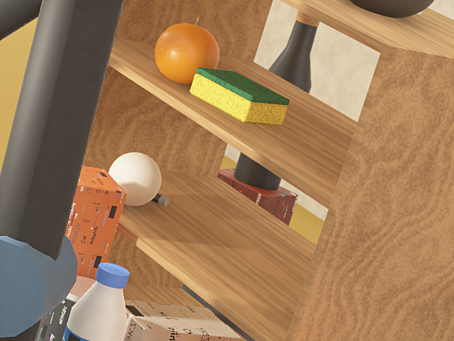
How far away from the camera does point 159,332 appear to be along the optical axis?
1.834 meters

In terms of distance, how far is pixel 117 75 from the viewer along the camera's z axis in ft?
6.648

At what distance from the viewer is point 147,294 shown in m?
2.131

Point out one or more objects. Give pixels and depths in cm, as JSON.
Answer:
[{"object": "bottle", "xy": [101, 308], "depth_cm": 167.3}]

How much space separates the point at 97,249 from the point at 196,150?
35.1 cm

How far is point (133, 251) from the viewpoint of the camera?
2.131 meters

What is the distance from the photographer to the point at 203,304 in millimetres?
2188

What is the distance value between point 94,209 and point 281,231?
0.960 ft

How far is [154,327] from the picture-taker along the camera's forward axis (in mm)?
1838

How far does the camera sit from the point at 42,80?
1547 mm

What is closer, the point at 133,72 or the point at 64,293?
the point at 64,293

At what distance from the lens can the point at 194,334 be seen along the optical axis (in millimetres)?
1856

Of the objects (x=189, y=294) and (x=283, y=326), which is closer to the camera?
(x=283, y=326)

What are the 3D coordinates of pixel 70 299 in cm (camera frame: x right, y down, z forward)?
(-15.0, 12.3, 173.2)

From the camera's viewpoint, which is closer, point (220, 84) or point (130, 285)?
point (220, 84)

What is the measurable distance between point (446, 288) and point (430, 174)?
12.9 cm

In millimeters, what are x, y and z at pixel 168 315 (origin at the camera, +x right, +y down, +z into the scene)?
(-61, 150, 1887)

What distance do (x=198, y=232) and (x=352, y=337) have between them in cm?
30.2
